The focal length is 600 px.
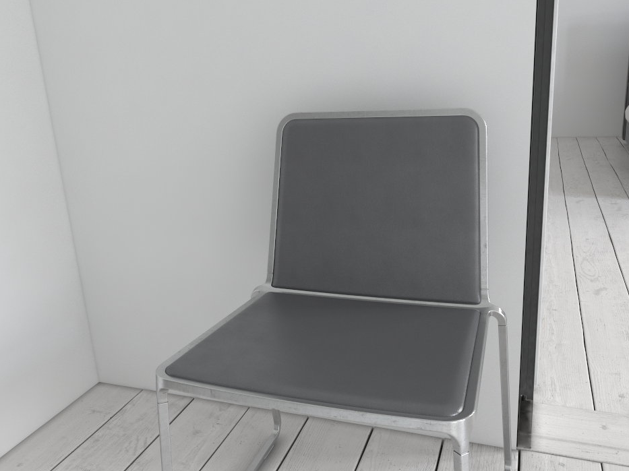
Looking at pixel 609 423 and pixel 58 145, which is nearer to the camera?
pixel 609 423

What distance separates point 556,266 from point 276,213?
1.67m

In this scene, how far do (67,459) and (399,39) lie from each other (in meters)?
1.24

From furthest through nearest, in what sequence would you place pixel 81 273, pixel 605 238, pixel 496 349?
pixel 605 238
pixel 81 273
pixel 496 349

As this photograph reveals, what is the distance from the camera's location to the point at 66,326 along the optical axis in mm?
1668

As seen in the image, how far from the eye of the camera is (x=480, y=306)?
3.64 ft

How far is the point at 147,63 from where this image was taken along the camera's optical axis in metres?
1.43

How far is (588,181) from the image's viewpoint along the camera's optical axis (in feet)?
12.9

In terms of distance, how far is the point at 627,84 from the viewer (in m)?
5.04

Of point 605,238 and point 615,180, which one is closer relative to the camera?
point 605,238

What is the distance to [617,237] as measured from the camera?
2802 millimetres

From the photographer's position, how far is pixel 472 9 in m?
1.15

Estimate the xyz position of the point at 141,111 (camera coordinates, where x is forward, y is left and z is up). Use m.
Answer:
(1.48, 0.43, 0.31)

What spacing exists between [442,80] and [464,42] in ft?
0.27

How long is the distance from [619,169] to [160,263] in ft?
12.2

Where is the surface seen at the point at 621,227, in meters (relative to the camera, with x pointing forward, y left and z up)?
(2.95, -1.51, 0.04)

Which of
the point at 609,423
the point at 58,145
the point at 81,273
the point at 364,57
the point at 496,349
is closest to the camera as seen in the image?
the point at 364,57

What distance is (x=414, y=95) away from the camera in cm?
124

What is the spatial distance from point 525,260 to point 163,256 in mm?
914

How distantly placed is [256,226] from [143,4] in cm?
58

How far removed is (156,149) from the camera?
4.90 ft

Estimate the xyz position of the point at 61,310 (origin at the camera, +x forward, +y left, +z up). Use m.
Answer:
(1.65, 0.70, -0.21)

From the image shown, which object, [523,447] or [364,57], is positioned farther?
[523,447]
